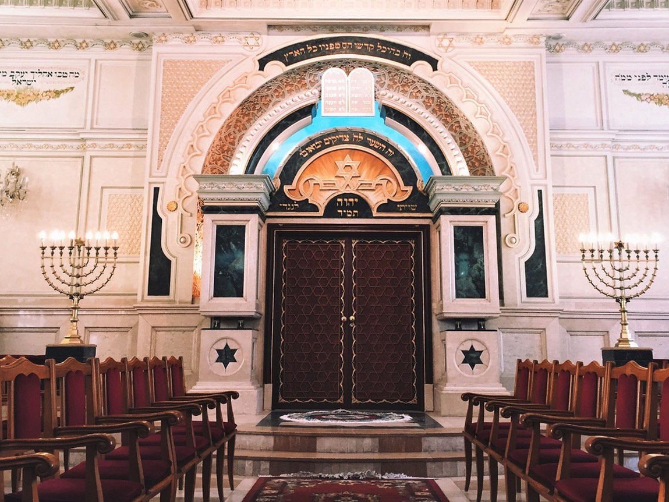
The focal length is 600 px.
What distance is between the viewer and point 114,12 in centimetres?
707

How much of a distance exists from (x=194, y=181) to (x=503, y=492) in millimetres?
4834

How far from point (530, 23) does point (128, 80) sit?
5074 millimetres

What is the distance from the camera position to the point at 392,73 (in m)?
7.53

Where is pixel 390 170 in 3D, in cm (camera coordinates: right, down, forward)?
(71, -101, 748)

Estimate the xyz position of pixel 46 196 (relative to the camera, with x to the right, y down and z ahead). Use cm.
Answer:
(-352, -67, 738)

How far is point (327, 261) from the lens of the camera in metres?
7.41

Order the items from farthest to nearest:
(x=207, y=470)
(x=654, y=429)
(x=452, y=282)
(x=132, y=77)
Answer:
(x=132, y=77), (x=452, y=282), (x=207, y=470), (x=654, y=429)

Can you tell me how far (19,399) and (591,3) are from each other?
272 inches

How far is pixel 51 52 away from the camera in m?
7.73

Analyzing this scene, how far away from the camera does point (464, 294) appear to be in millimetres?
6464

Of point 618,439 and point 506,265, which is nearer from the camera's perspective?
point 618,439

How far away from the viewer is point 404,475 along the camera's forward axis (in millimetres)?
4586

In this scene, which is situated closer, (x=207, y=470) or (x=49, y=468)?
(x=49, y=468)

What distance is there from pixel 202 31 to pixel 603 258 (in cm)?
564

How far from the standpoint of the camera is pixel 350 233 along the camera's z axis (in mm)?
7443

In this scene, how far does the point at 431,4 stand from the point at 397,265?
324 cm

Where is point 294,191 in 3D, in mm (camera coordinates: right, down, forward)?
(-492, -736, 7444)

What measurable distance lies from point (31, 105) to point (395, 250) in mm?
4939

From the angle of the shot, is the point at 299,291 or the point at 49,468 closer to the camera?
the point at 49,468

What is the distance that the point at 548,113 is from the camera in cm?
732

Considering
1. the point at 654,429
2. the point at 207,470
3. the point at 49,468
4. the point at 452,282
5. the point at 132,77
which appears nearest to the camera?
the point at 49,468

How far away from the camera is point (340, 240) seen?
24.4 ft
